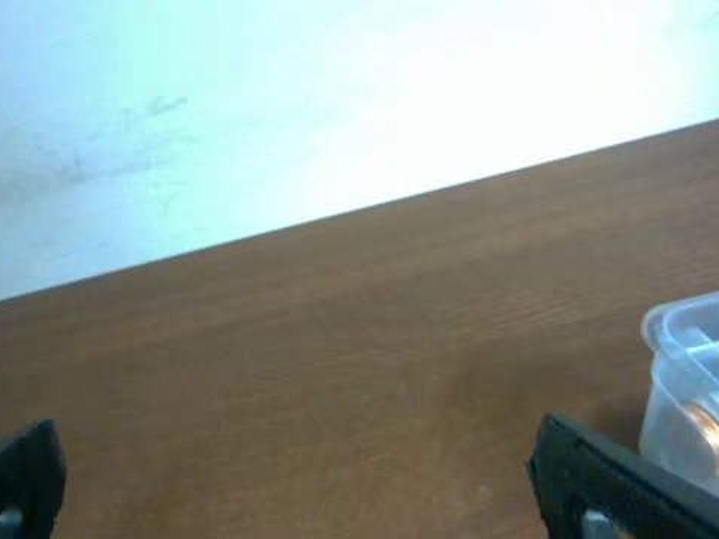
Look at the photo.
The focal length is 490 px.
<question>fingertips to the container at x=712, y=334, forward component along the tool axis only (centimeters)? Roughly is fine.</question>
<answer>14</answer>
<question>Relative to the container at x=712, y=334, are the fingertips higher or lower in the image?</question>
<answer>lower</answer>
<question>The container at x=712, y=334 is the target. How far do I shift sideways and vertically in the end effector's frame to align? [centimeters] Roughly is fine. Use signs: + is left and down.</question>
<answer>[-21, 7]</answer>
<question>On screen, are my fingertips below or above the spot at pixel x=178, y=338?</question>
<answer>below</answer>
